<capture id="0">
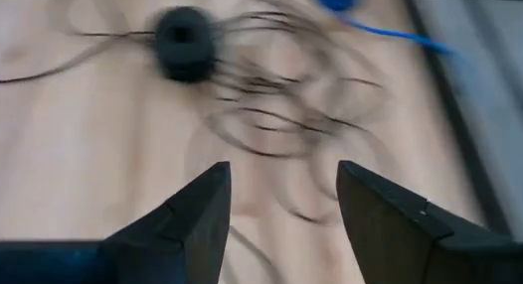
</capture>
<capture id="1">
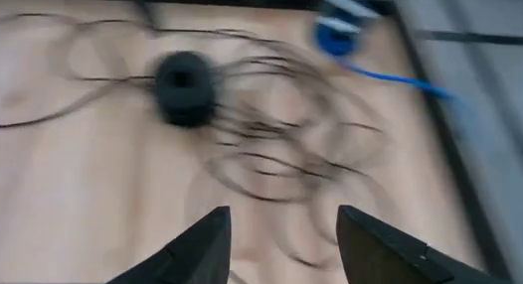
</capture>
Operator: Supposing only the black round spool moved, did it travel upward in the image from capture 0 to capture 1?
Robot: No
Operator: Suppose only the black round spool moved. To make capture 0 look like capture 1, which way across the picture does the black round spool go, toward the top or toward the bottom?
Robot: Toward the bottom
